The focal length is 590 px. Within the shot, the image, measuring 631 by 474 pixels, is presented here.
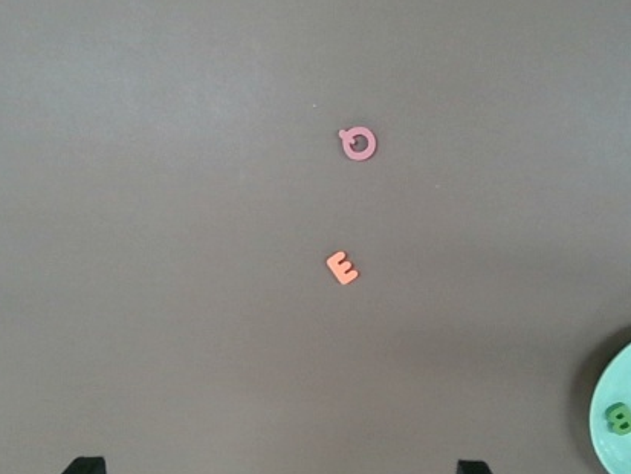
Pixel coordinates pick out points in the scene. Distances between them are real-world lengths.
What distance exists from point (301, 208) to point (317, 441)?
25.7cm

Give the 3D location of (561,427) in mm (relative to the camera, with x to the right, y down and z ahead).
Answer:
(266, 205, 624)

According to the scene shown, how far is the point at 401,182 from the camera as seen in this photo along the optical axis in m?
0.60

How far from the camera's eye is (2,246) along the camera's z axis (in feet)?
2.09

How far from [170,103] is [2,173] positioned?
0.646 feet

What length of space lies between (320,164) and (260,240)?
100mm

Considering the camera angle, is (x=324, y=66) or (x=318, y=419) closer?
(x=324, y=66)

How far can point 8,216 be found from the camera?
2.076 feet

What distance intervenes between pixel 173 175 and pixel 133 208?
56 mm

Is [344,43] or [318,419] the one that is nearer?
[344,43]

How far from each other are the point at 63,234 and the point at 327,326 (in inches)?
11.74

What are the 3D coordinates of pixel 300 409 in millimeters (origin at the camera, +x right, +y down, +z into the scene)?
(-17, 189, 640)

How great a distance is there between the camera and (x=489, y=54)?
0.58 m

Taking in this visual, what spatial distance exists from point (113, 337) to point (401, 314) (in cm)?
31.3

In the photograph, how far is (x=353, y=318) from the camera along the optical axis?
62.4 cm

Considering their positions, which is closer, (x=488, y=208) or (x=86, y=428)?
(x=488, y=208)

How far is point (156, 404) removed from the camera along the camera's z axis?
25.58 inches

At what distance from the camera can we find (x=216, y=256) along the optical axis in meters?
0.62

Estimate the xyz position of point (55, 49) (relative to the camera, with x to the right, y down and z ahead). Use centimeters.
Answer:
(-26.3, -18.9, 60.8)

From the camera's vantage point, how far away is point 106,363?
647 mm

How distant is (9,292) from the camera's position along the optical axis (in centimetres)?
64.4
